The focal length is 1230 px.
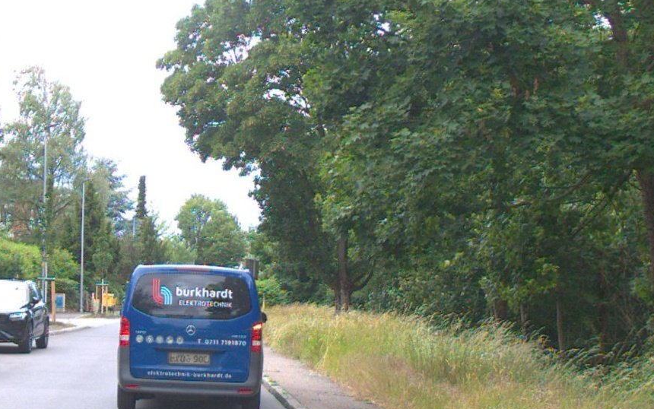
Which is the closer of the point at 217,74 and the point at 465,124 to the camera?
the point at 465,124

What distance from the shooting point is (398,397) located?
1709 centimetres

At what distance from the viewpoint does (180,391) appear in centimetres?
1458

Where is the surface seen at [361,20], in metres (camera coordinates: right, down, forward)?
(0.43, -2.25, 16.11)

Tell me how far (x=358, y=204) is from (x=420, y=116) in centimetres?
174

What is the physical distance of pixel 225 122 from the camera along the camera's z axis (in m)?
56.2

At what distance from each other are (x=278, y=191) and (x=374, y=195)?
37.7 metres

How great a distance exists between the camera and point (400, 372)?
18.6 m

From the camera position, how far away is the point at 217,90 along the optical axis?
56200mm

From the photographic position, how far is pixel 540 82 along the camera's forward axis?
15.4 meters

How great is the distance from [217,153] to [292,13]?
3645cm

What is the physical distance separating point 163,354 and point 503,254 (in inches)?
323

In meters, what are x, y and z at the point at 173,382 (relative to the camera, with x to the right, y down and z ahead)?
(-1.83, 2.04, 14.56)

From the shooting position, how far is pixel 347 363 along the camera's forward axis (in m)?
21.6

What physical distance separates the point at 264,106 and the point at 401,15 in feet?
115

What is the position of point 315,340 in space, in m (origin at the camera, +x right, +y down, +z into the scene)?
(-0.24, 2.76, 26.21)

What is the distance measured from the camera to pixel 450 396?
1490 cm

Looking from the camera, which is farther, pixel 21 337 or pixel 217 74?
pixel 217 74

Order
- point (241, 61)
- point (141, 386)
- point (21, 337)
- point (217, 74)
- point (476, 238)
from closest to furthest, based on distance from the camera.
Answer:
1. point (141, 386)
2. point (476, 238)
3. point (21, 337)
4. point (241, 61)
5. point (217, 74)

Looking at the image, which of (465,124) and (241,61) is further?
(241,61)

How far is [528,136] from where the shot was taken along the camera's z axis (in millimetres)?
15034

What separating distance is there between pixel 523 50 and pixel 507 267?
714cm

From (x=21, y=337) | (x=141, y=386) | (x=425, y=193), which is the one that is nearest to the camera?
(x=141, y=386)
